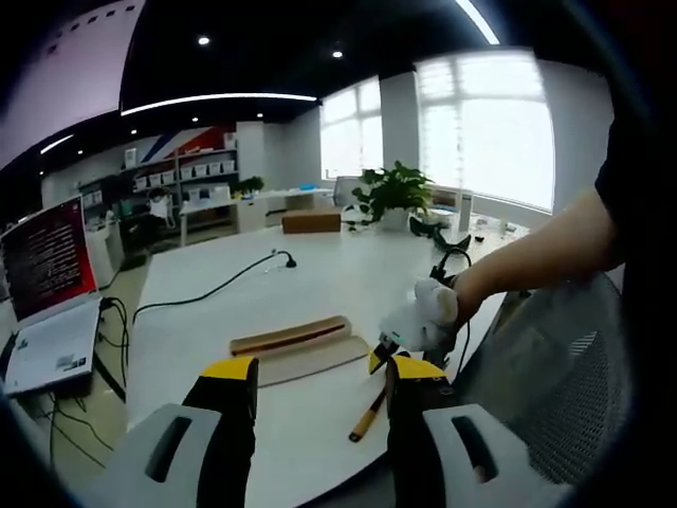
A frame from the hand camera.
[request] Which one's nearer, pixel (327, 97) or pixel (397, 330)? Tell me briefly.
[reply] Pixel (397, 330).
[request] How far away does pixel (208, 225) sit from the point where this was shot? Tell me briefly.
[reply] Looks like 458 cm.
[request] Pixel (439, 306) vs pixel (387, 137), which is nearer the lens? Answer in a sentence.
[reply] Pixel (439, 306) is closer.
